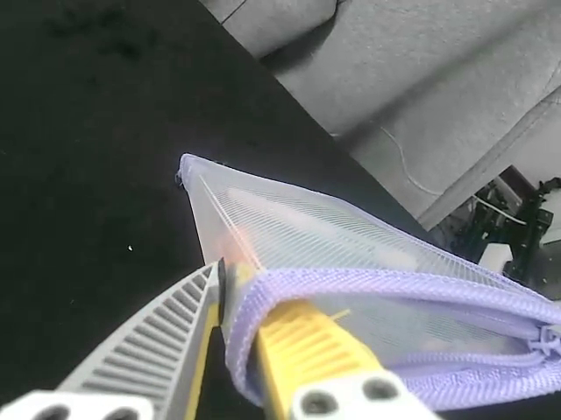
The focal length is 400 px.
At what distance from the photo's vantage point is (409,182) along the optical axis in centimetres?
64.5

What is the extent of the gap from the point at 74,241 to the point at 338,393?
0.30 meters

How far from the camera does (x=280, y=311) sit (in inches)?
4.13

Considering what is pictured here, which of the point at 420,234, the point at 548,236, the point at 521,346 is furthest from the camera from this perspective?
the point at 548,236

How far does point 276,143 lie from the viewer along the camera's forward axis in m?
0.42

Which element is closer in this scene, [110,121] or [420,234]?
[110,121]

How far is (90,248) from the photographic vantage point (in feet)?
1.04

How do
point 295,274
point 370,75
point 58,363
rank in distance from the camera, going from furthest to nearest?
1. point 370,75
2. point 58,363
3. point 295,274

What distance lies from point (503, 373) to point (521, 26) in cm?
47.1

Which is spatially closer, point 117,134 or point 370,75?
point 117,134

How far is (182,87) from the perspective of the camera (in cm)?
40.2

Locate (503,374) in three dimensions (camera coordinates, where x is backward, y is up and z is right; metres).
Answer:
(-0.132, -0.056, 0.077)

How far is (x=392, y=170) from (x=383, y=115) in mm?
92

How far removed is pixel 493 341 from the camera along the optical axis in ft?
0.47

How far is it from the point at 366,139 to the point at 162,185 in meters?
0.42

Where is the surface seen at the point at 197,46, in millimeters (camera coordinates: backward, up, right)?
(-426, 168, -78)

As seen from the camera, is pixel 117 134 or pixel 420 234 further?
pixel 420 234

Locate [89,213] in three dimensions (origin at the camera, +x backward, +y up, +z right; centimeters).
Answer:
(-32.7, -0.8, -14.8)

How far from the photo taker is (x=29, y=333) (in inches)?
11.17

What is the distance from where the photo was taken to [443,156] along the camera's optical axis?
60.0cm

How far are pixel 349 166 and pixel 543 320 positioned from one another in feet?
1.04

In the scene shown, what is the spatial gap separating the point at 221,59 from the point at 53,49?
0.527ft

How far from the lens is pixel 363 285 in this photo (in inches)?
4.34
